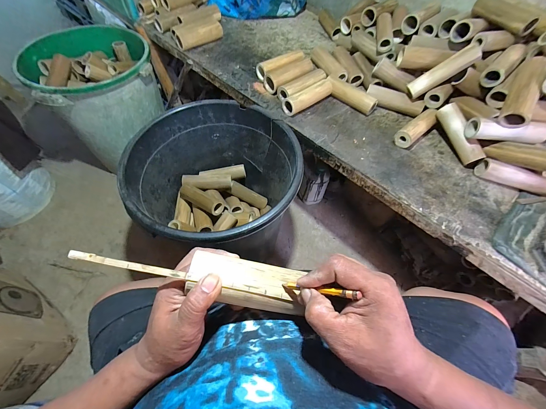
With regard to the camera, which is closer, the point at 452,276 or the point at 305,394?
the point at 305,394

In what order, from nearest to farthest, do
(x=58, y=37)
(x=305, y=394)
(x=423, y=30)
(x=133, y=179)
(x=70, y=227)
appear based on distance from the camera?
(x=305, y=394) < (x=133, y=179) < (x=423, y=30) < (x=58, y=37) < (x=70, y=227)

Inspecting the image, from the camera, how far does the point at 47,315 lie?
82.5cm

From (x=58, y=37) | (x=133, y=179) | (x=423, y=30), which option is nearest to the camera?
(x=133, y=179)

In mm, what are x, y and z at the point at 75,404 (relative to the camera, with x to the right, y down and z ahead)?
(-191, 194, 233)

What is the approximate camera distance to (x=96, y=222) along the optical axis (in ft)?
3.84

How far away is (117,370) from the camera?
0.793 feet

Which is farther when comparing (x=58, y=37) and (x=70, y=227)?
(x=70, y=227)

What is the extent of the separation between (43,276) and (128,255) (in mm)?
349

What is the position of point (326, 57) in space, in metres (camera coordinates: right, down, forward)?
(0.197, -0.538, 0.882)

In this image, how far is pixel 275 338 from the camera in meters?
0.25

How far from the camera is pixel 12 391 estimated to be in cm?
69.2

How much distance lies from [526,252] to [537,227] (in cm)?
9.8

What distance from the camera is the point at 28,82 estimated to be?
0.80 m

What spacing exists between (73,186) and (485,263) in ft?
5.55

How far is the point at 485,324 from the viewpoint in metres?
0.45

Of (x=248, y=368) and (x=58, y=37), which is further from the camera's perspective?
(x=58, y=37)

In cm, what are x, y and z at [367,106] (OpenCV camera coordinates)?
(29.6, -31.0, 76.1)

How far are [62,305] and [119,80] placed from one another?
0.93 m

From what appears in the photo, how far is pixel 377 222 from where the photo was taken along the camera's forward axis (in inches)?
43.72

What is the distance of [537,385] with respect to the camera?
2.295 ft

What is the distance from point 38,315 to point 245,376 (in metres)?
0.96

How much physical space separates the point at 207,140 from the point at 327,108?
43.7cm
